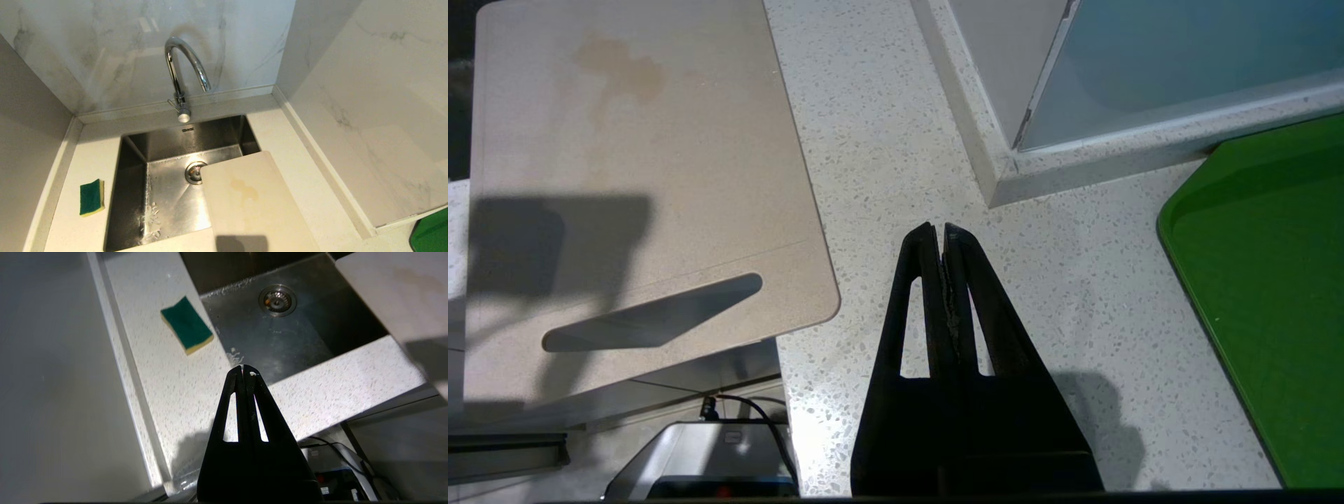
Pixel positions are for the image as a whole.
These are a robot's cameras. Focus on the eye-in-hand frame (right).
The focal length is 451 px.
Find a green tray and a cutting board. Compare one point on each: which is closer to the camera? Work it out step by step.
Green tray: at (1267, 294), depth ≈ 30.8 cm
Cutting board: at (638, 175), depth ≈ 35.3 cm
Depths: 30.8 < 35.3
Answer: green tray
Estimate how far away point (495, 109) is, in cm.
37.4
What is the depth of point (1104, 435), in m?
0.28
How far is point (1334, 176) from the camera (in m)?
0.34
